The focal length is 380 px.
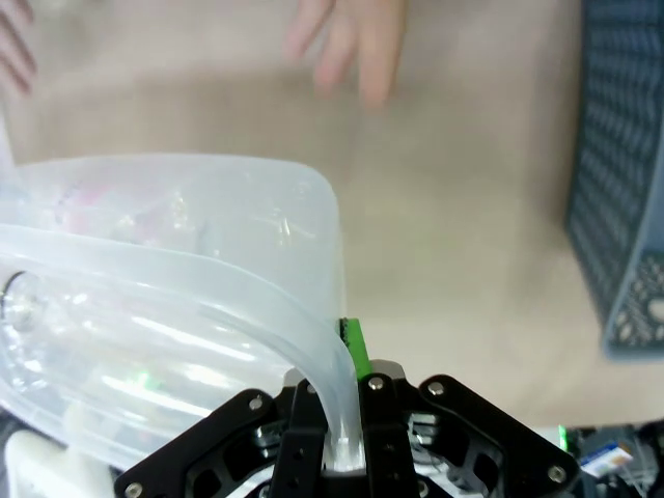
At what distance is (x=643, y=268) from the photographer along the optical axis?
24.0cm

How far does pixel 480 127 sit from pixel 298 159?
0.14 meters

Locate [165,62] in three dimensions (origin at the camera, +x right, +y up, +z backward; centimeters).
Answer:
(-13.8, 16.0, -26.0)

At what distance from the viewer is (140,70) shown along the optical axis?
10.48 inches

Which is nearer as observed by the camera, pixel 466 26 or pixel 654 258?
pixel 466 26

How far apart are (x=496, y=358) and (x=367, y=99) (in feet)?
0.93

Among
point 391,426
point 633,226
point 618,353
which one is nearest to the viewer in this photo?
point 391,426

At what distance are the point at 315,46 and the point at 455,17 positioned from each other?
0.10 meters

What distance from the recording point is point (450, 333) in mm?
351

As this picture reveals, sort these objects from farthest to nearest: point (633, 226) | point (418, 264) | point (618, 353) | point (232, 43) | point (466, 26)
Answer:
point (418, 264), point (232, 43), point (466, 26), point (618, 353), point (633, 226)

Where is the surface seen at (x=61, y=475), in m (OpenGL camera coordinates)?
(-0.475, -0.384, -0.451)

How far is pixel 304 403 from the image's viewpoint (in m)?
0.10

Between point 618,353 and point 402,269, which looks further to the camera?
point 402,269

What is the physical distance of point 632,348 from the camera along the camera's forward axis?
0.18m

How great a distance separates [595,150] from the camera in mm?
202

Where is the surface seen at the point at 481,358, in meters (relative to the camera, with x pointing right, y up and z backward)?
(0.155, -0.106, -0.361)

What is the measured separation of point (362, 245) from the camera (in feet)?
1.04

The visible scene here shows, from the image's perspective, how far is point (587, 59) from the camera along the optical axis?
196mm

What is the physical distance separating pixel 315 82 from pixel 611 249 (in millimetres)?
226

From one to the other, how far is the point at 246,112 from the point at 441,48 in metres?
0.15

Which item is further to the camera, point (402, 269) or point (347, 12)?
point (402, 269)

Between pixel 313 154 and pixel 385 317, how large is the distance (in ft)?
0.55

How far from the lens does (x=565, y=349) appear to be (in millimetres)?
335
